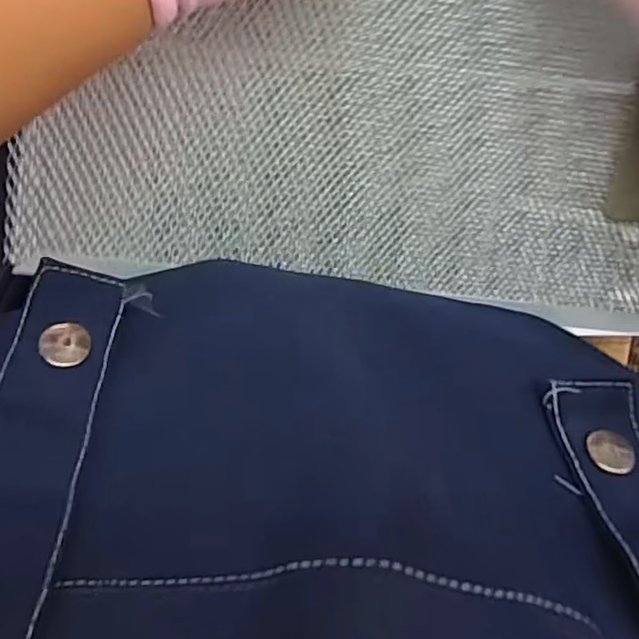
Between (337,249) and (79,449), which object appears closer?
(79,449)

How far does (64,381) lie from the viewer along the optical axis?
0.18 meters

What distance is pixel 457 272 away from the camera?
0.35 meters

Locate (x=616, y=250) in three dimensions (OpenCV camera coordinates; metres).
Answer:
(0.151, -0.039, 0.341)

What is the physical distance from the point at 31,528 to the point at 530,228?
0.27m

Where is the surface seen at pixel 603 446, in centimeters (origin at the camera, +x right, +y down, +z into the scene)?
(9.0, 3.7, 22.6)

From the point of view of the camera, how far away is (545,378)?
9.17 inches

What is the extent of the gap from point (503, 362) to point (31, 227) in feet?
0.71

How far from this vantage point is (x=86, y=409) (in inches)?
7.04

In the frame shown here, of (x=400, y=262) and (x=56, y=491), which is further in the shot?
(x=400, y=262)

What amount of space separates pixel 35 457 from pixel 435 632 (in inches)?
4.17

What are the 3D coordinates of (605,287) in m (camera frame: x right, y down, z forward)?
(0.146, -0.021, 0.348)

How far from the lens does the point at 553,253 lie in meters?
0.34

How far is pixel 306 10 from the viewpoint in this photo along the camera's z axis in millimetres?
298

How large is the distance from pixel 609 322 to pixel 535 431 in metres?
0.15

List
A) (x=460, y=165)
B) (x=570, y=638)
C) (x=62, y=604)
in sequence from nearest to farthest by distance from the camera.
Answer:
(x=62, y=604) → (x=570, y=638) → (x=460, y=165)

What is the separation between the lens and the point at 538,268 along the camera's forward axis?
1.118 feet

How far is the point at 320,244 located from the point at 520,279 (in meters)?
0.10

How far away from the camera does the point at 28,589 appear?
14.9cm

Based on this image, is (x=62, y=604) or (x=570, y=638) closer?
(x=62, y=604)

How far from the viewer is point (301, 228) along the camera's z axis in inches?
13.53

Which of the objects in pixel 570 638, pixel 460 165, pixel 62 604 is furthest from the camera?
pixel 460 165

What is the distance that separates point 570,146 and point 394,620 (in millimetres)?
237
